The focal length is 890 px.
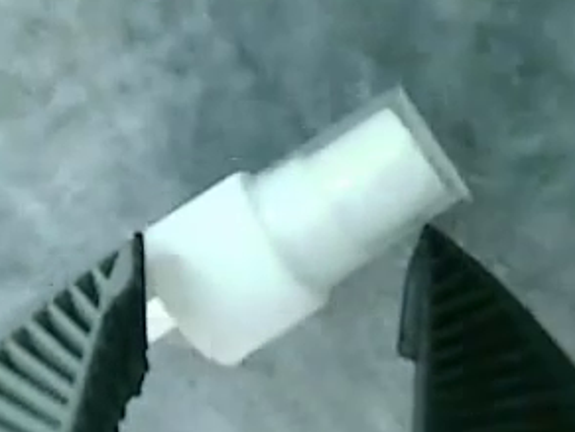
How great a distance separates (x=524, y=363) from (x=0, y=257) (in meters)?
0.081

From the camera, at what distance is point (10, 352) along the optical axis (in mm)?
104

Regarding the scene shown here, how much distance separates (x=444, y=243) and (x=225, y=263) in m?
0.031

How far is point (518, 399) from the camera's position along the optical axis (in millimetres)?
98

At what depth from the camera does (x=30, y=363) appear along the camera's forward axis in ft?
0.336

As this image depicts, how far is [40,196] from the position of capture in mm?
134

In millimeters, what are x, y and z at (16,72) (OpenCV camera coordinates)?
(-40, -21, 128)

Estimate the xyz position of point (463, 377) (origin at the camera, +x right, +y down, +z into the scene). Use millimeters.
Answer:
(20, 18, 102)

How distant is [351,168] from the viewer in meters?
0.121

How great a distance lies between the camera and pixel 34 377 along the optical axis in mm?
101

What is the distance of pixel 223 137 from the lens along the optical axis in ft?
0.421

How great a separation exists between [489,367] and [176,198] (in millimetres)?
53

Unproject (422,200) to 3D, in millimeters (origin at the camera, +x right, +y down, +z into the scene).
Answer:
(18, -2, 123)

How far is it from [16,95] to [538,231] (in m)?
0.078

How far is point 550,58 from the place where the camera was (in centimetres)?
12.1

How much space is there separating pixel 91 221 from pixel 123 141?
0.046 ft

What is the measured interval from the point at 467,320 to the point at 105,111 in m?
0.059

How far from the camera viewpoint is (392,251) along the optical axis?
132 mm
